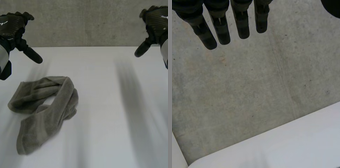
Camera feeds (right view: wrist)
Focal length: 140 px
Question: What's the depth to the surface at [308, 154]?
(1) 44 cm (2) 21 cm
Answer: (1) 44 cm

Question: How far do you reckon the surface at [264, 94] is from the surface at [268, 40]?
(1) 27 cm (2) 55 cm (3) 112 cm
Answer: (1) 27 cm

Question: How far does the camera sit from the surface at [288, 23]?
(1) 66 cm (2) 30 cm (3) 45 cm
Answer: (1) 66 cm

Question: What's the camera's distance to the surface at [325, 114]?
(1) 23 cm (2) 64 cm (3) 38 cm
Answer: (2) 64 cm

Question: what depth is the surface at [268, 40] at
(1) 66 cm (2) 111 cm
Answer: (1) 66 cm

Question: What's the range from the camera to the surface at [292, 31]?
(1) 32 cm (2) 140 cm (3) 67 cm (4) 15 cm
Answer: (3) 67 cm

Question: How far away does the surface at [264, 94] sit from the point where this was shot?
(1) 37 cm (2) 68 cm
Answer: (2) 68 cm

